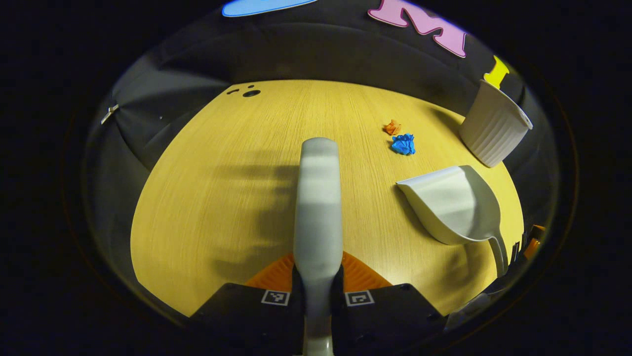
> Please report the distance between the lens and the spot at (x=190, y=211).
~16.5cm
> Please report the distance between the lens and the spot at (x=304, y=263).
~9.7cm
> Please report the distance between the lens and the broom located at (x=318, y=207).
~11.7cm
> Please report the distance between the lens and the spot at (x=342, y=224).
~17.7cm
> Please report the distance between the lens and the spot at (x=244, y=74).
~38.7cm
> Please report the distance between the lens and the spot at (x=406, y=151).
~24.6cm
